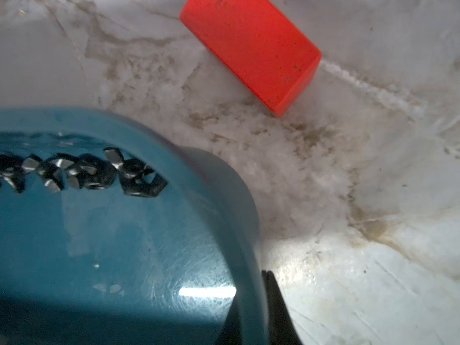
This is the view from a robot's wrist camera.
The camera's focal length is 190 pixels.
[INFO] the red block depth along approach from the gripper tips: 3.1cm.
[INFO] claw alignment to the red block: Left 0.7cm / up 10.0cm.
